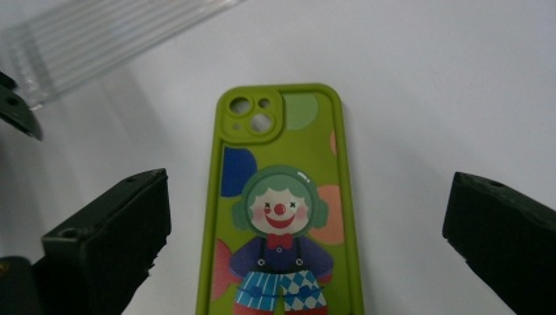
<question>Looking at this photo, is pixel <502, 125> or pixel <96, 257> farther from where the picture was taken?</question>
<answer>Pixel <502, 125></answer>
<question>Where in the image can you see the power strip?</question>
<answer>No power strip visible</answer>
<question>The green phone case at <279, 204> vs pixel <165, 189>, which is nearer the lens?</question>
<answer>Pixel <165, 189></answer>
<question>Estimate how far pixel <147, 192> lies from pixel <272, 253> in the physical scene. Answer in millimeters.</question>
<answer>~77 millimetres</answer>
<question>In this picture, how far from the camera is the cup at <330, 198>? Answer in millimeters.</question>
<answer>No cup visible</answer>
